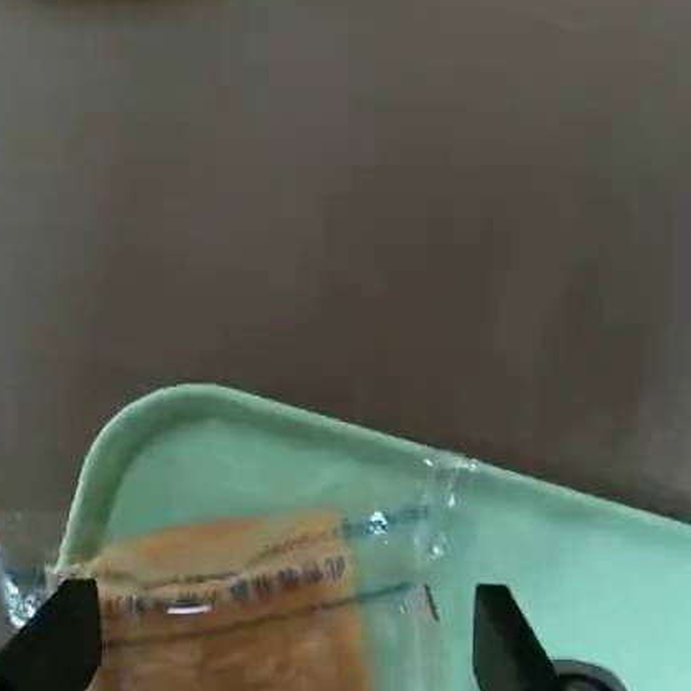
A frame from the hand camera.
How far should the end effector advance along its axis to be level with the green tray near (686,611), in centimetres? 5.5 cm
Lateral shift needed to align the end effector with the green tray, in centimetres? 12.9 cm to the right
As the gripper's camera sees it, which way, up or down, to aim at the green tray? down
